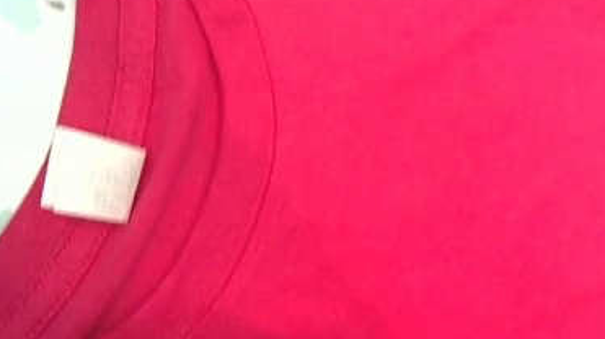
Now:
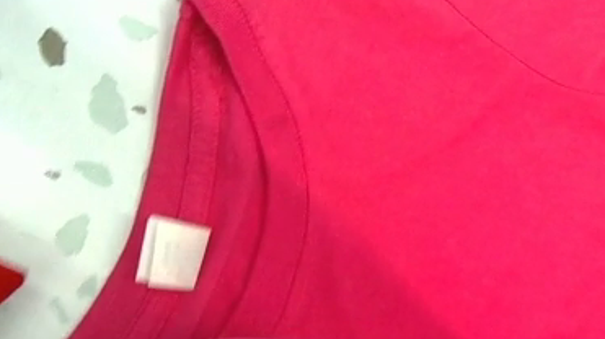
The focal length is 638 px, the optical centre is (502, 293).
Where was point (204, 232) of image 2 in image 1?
[139, 154]
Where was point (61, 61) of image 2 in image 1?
out of view
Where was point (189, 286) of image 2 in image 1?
[121, 218]
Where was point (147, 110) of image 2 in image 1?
[65, 4]
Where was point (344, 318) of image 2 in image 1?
[329, 262]
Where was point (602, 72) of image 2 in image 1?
out of view
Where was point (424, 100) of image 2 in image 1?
out of view
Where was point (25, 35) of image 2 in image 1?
out of view
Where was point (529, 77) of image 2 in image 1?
out of view
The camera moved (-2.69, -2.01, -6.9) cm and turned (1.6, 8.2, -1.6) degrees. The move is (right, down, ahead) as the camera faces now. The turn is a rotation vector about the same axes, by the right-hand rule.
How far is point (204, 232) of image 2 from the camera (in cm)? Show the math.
Match in image 1: (139, 154)
Lens distortion: small
Without the rotation = (139, 154) rotated by (-1.6, -8.2, 1.6) degrees = (14, 147)
Shift in x = 14 − 204 = -190 px
Pixels from centre = 14 − 502 = -488 px
Depth = (focal length × move right − pixels from centre × move ahead) / shift = (638 × (-2.69) − (-488) × (-6.9)) / (-190) = (-1716.22 − 3367.2) / (-190) = -5083.42 / (-190) = 26.8 cm
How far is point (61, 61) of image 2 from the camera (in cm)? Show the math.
Match in image 1: out of view, so can't triangulate
Estimated depth ≈ 24.3 cm
